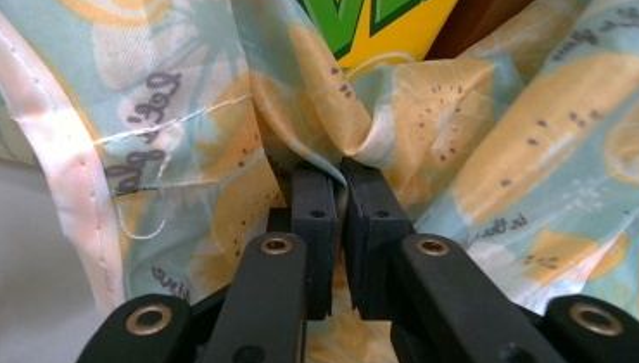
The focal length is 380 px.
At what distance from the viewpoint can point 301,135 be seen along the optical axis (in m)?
0.103

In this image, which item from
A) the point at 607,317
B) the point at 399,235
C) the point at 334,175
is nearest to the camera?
the point at 607,317

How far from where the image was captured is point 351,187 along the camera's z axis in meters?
0.095

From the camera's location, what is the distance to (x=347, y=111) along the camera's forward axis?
0.096m

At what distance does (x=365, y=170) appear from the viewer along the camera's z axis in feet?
0.342

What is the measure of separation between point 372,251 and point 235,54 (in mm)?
55

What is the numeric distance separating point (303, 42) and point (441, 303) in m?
0.064

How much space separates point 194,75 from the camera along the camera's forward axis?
83 mm

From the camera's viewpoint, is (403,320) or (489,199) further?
(489,199)

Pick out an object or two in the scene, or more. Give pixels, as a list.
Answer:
- yellow carton (382, 12)

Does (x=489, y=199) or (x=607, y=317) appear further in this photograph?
(x=489, y=199)

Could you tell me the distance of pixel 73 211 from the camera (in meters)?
0.079

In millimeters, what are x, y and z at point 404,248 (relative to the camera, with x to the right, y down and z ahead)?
(17, 13, 75)

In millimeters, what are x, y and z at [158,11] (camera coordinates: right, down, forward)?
(-33, -35, 75)

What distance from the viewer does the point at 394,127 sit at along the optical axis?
0.102 metres

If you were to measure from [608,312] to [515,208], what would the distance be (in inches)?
2.16

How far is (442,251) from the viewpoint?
0.075m

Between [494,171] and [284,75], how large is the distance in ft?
0.213
